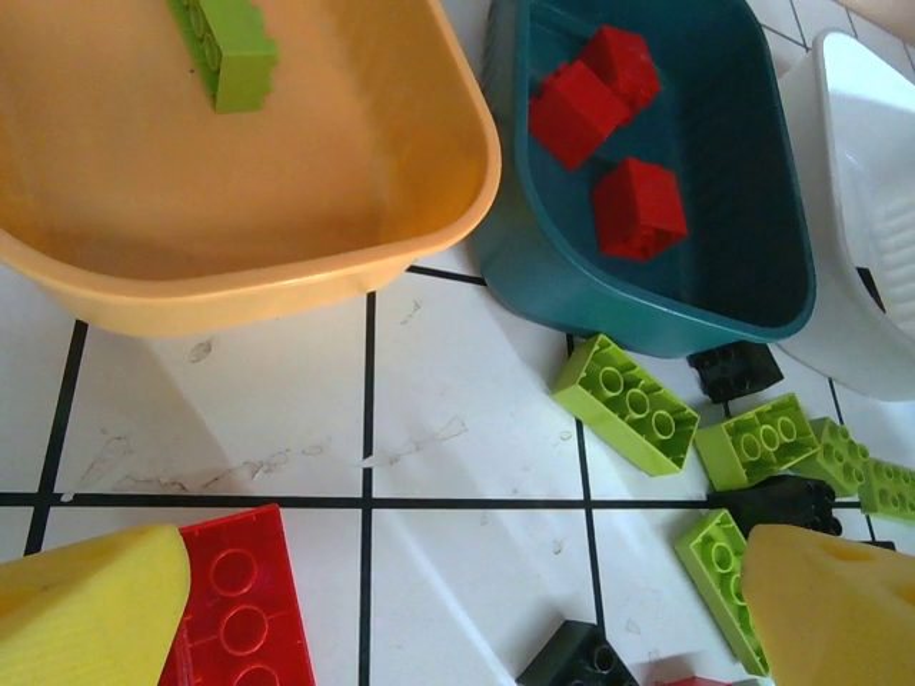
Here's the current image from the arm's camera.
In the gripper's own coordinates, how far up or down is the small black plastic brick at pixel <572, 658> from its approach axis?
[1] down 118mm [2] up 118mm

1

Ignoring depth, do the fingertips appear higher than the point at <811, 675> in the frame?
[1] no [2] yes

2

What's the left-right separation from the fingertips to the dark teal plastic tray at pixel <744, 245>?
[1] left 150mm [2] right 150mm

2

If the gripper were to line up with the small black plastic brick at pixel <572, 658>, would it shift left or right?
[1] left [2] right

2

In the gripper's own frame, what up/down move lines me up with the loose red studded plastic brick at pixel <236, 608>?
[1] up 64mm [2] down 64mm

2

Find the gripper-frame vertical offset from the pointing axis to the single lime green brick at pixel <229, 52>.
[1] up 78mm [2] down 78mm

1

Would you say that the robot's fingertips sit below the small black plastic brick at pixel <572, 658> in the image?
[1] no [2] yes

1

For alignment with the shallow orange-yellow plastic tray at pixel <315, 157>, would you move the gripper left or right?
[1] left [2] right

1

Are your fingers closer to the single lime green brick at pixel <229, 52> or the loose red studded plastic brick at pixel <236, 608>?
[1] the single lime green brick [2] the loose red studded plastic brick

2

